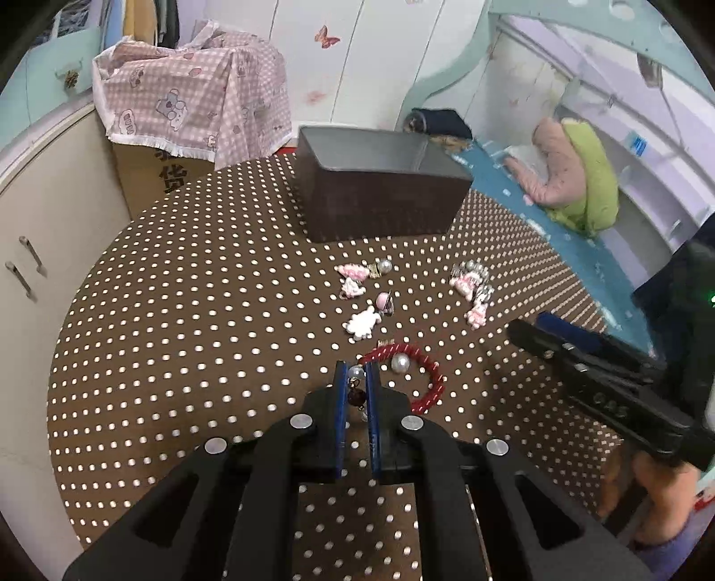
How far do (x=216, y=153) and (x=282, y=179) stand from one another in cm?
47.4

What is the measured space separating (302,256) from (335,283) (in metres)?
0.036

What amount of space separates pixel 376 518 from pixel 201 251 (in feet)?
0.723

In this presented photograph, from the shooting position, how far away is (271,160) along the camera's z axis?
0.299 metres

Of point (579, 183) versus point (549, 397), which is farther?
point (579, 183)

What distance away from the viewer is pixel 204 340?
0.153 m

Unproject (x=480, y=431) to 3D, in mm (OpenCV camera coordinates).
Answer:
(80, 85, 154)

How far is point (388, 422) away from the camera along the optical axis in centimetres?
7.7

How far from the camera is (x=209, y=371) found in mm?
143

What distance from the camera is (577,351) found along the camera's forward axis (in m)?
0.120

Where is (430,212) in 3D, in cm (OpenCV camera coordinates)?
(6.6, -7.9, 23.9)

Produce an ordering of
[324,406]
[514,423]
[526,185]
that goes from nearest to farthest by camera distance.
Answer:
[324,406] → [514,423] → [526,185]

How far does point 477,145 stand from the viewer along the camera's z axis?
59.16 inches

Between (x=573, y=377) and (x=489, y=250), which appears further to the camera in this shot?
(x=489, y=250)

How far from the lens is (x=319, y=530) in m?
0.104

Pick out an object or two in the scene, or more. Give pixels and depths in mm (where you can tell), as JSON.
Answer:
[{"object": "cream cabinet", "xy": [40, 251]}, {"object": "dark open box", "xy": [380, 202], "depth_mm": 210}, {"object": "red bead bracelet", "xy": [431, 372]}]

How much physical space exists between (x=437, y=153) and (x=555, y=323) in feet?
0.646

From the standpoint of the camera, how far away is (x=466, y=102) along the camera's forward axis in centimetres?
128.3
